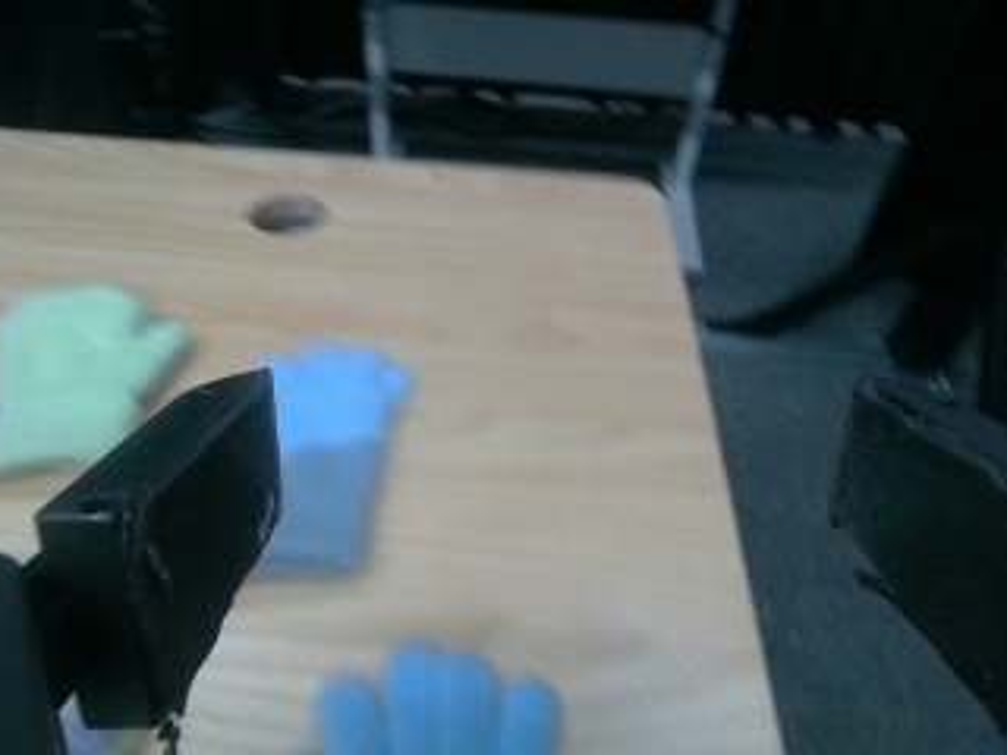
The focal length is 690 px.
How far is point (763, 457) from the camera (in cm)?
110.1
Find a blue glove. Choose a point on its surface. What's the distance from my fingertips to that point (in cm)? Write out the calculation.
Where the fingertips would meet: pixel (540, 416), depth ≈ 11.2 cm
Blue glove: pixel (448, 715), depth ≈ 21.2 cm
Forward = object depth − fingertip depth = 21.2 − 11.2 = 10.0 cm
Right of the fingertips ≈ -2.1 cm
Down from the fingertips ≈ 9.9 cm
Distance = √(forward² + right² + down²) = √(10.0² + (-2.1)² + 9.9²) = 14.2 cm
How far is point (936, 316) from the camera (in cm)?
120.1
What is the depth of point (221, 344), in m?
0.347
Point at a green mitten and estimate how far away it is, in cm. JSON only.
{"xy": [86, 353], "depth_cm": 30.8}
